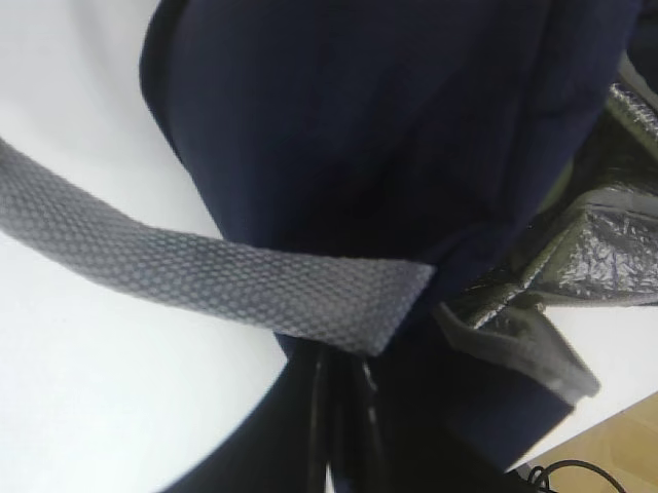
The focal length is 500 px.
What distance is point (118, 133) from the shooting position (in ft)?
0.711

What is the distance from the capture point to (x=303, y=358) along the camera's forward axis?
9.8cm

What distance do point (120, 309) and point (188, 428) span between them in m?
0.064

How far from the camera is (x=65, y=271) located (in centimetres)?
21.4

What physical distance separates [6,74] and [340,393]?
7.56 inches

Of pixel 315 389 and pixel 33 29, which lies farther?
pixel 33 29

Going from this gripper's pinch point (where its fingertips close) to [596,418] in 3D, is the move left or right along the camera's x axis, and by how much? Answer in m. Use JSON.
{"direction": "right", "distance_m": 0.168}

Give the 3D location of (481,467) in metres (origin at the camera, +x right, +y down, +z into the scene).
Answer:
(0.020, 0.031, 0.066)

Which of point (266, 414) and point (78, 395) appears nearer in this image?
point (266, 414)

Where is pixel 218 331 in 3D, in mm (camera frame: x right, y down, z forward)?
(-52, 48, 237)

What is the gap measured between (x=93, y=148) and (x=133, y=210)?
0.098 ft

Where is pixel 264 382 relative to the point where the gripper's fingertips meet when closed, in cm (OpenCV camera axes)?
(-3.4, 4.3, 12.6)

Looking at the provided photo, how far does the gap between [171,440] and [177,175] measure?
0.121m

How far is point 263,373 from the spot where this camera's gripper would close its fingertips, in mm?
135

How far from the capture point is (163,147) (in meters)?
0.223

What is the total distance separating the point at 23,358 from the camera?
0.211 meters

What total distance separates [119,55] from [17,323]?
0.118 metres

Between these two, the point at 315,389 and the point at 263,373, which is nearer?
the point at 315,389

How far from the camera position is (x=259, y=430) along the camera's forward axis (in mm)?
75

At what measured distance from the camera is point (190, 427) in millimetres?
236

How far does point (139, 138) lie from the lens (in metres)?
0.219

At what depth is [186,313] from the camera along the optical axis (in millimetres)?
232

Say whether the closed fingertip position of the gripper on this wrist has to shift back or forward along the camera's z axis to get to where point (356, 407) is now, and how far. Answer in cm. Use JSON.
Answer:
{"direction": "back", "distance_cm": 3.6}

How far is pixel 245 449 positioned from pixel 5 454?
198mm

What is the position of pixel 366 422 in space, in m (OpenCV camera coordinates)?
(0.006, 0.029, 0.077)
